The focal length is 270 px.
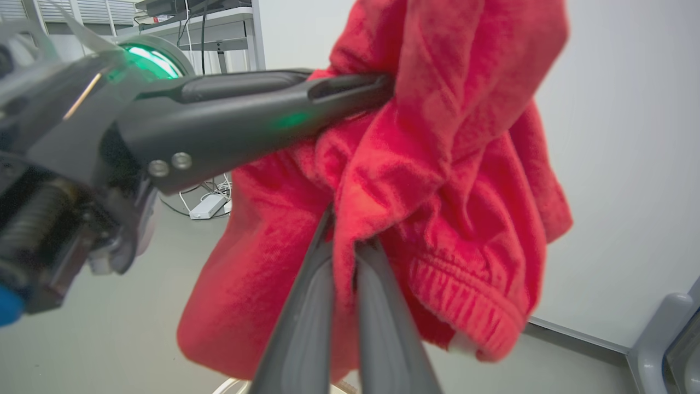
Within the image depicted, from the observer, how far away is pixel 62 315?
2.361 ft

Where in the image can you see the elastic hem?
(465, 306)

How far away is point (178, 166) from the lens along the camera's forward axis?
68 millimetres

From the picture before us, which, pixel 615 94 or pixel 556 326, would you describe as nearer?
pixel 615 94

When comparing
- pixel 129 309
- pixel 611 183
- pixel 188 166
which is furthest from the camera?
pixel 129 309

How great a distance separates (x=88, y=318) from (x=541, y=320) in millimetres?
1182

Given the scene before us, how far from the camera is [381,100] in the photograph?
7.9 centimetres

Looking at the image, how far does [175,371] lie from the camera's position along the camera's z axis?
0.586 meters

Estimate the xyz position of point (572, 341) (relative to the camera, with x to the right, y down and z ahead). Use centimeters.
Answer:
(55.3, 36.1, 63.0)

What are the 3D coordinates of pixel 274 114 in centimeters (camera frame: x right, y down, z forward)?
(-1.9, -2.1, 7.0)

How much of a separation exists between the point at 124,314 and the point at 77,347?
4.66 inches

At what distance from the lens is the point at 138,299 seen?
778 millimetres

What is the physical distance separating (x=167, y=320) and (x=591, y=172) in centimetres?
102.7

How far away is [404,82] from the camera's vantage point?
2.73 inches

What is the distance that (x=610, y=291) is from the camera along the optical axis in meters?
0.503

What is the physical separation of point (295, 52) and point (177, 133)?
0.699 metres

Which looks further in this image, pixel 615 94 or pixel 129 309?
pixel 129 309

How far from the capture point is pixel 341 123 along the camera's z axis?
0.260 feet
